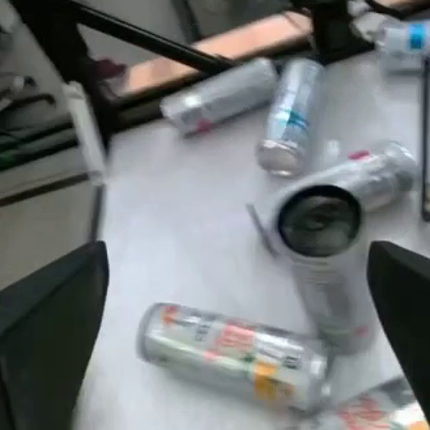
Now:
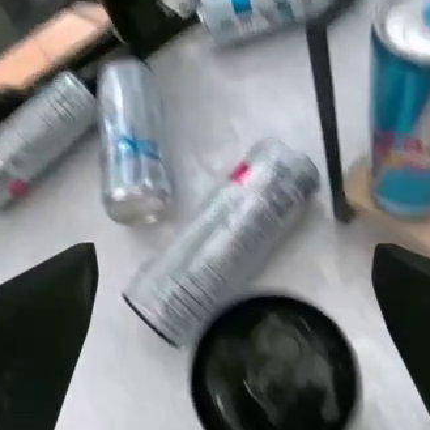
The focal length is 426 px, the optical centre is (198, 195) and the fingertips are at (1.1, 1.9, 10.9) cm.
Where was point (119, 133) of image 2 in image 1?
[284, 107]
